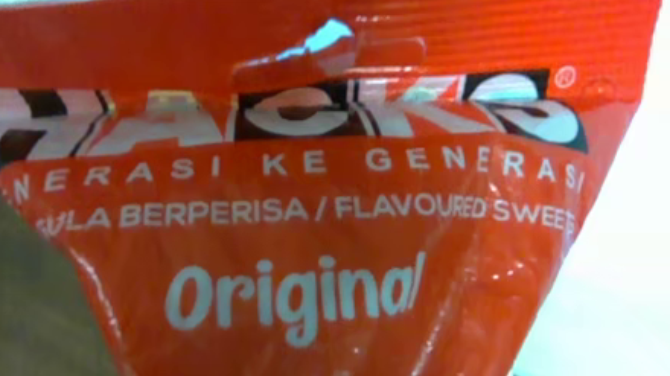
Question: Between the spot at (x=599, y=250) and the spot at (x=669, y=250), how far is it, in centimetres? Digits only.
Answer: 2.6

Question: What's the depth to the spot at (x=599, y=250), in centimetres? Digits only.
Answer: 21.9

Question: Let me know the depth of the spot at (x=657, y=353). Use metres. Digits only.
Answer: 0.249

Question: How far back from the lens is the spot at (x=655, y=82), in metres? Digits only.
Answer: 0.159

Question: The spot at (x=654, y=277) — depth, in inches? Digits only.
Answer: 8.4

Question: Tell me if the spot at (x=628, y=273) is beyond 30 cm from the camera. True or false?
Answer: false

